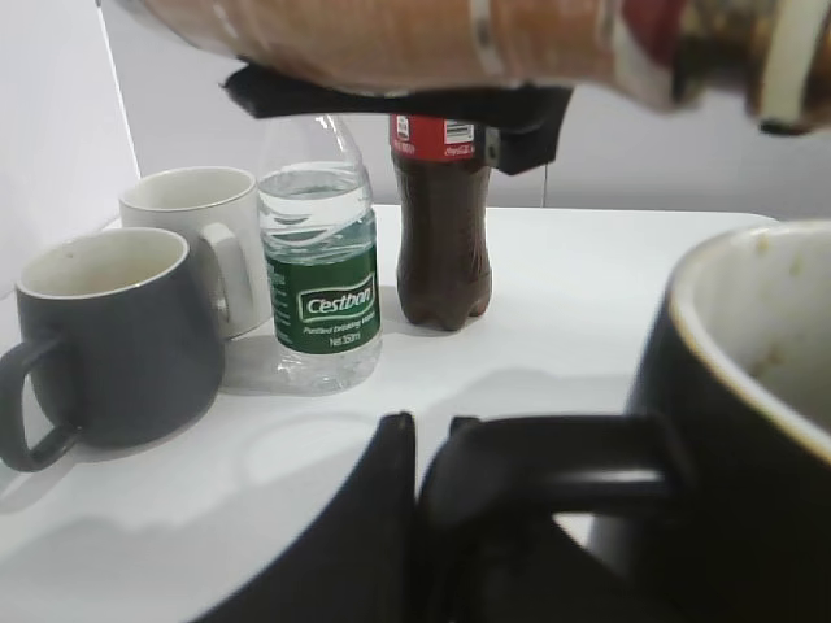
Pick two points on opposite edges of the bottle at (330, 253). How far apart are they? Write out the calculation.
Actual size ≈ 5.5 cm
Opposite edges: (267, 259), (375, 249)
Size in the image = √((375 − 267)² + (259 − 249)²) = 108 px
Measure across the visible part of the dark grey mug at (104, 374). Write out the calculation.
Actual size ≈ 10.7 cm
Opposite edges: (70, 242), (123, 446)
Size in the image = √((123 − 70)² + (446 − 242)²) = 211 px
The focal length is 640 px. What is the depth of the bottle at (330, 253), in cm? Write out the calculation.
Depth = focal length × actual size ÷ size in the image = 640 × 5.5 ÷ 108 = 32.6 cm
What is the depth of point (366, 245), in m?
0.324
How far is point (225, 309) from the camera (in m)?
0.369
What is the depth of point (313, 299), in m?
0.319
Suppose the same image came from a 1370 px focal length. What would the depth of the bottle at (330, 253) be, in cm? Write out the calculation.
Depth = focal length × actual size ÷ size in the image = 1370 × 5.5 ÷ 108 = 69.8 cm
